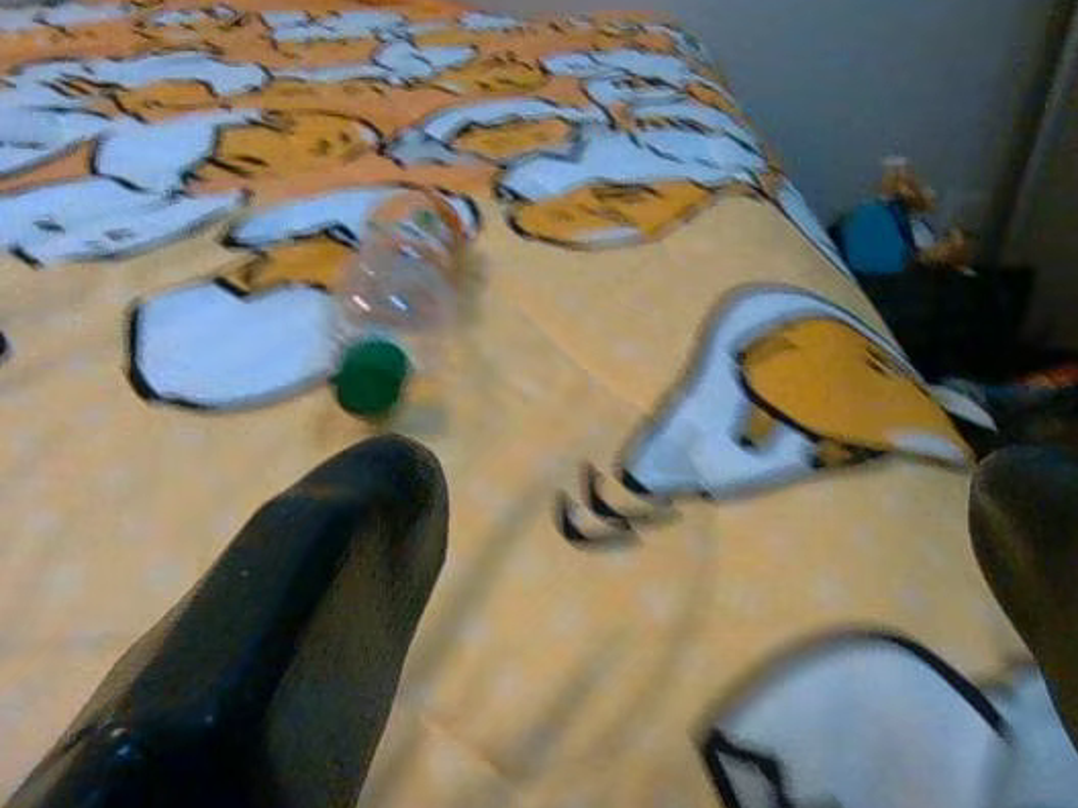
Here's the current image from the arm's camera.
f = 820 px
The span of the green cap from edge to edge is 2 cm.
